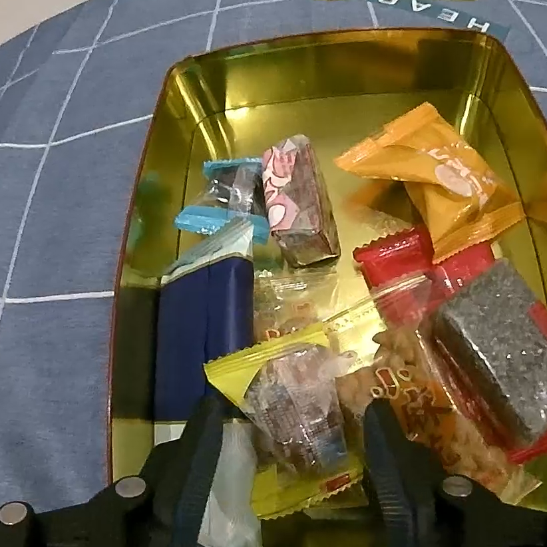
After mirroring the image horizontally, which of the two has the larger x coordinate, the brown snack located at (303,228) or the yellow packet located at (462,201)? Answer: the brown snack
Would the test x > width / 2 evaluate to true for the blue checked cloth located at (66,93)? Answer: no
